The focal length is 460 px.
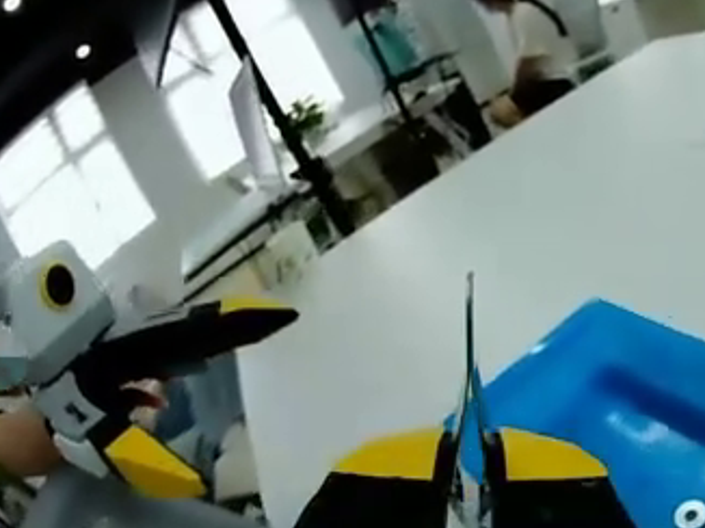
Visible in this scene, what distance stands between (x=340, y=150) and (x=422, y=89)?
0.606 meters

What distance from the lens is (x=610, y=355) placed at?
239 millimetres

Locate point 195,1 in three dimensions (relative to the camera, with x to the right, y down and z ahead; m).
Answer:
(-1.683, -2.424, 3.754)

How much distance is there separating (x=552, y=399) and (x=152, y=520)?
0.913 ft

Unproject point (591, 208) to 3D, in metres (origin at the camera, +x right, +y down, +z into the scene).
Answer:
(0.247, -0.055, 0.426)

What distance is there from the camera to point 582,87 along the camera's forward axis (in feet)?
2.725

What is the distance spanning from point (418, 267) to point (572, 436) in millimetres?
334

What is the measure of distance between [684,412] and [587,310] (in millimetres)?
84

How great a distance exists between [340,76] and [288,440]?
432.2cm

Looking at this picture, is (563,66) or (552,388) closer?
(552,388)

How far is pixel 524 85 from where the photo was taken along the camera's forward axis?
1916 millimetres

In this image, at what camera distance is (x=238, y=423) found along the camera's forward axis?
88.6 cm

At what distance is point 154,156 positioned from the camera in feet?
13.295

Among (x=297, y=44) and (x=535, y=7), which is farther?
(x=297, y=44)

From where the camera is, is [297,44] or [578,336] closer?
[578,336]

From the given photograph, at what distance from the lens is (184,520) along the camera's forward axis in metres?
0.276

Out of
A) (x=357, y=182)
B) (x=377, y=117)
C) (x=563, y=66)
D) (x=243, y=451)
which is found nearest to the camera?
(x=243, y=451)

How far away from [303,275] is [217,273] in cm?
386.4

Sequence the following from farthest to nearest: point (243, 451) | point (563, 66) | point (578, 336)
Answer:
point (563, 66) > point (243, 451) > point (578, 336)

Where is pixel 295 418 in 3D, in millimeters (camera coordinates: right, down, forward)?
(-59, 146, 418)

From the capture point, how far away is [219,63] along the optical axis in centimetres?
398.2

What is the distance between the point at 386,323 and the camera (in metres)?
0.474

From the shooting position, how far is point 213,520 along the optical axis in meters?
0.290
